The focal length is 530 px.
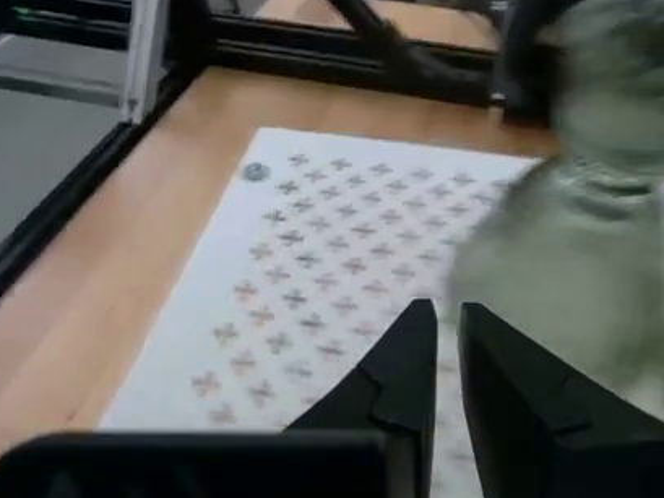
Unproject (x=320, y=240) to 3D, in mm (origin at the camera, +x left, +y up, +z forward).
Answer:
(3, 3, 180)

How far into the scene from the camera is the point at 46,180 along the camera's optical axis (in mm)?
443

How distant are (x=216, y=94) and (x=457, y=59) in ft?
0.760

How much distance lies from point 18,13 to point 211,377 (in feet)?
2.030

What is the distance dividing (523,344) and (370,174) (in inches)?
5.06

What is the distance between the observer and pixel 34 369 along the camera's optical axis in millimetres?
336

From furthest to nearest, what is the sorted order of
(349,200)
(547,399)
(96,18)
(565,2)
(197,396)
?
1. (96,18)
2. (565,2)
3. (349,200)
4. (197,396)
5. (547,399)

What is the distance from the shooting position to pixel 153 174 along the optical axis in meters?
0.445

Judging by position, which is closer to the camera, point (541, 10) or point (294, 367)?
point (294, 367)

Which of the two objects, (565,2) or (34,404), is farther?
(34,404)

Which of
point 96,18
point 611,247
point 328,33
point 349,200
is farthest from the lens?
point 96,18

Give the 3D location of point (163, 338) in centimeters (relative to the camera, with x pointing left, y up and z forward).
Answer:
(4.8, -2.6, 16.0)

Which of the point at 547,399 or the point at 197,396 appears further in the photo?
the point at 197,396

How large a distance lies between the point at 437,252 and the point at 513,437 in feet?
0.352

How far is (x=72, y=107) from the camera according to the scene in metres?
0.508

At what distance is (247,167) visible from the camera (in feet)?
0.676

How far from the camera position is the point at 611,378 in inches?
4.86

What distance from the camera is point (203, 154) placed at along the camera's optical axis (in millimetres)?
458

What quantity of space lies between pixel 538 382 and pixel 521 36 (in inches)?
8.93

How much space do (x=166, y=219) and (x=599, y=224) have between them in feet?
1.132

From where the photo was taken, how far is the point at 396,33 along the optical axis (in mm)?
466

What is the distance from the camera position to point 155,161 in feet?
1.494

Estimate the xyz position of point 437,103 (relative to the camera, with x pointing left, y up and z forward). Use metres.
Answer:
(-0.100, 0.138, 0.486)
